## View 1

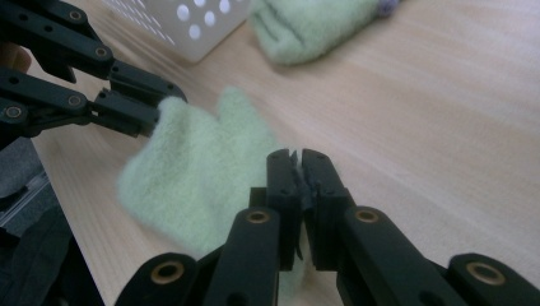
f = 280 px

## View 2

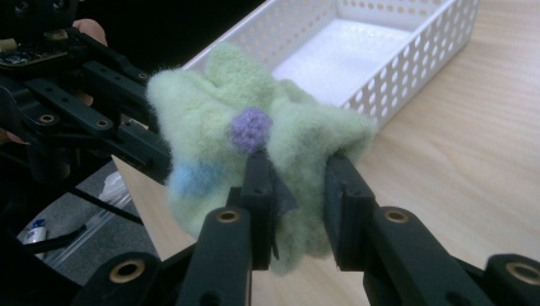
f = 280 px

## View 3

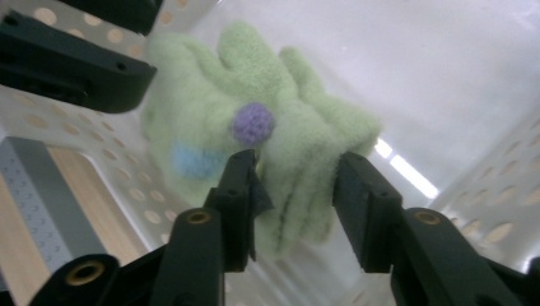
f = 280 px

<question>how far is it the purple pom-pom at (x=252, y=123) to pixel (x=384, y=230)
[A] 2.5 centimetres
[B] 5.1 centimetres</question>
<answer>B</answer>
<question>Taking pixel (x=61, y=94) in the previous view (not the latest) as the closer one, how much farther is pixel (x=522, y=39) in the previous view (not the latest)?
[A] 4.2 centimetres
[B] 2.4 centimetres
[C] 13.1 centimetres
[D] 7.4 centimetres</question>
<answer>C</answer>
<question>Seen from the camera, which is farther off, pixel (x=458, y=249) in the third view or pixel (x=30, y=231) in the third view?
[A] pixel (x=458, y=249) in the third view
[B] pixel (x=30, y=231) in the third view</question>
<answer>B</answer>
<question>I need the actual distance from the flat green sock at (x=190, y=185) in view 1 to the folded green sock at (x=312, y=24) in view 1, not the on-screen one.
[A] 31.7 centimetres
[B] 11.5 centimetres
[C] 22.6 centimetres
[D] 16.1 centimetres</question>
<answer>B</answer>
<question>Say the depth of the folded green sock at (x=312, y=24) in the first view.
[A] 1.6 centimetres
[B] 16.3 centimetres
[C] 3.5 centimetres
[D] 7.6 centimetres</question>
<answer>B</answer>
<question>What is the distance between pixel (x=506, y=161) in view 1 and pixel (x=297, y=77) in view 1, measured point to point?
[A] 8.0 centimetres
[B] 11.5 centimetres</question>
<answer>B</answer>
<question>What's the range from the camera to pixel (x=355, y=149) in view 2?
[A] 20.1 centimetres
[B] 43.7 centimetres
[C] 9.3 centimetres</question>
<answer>C</answer>
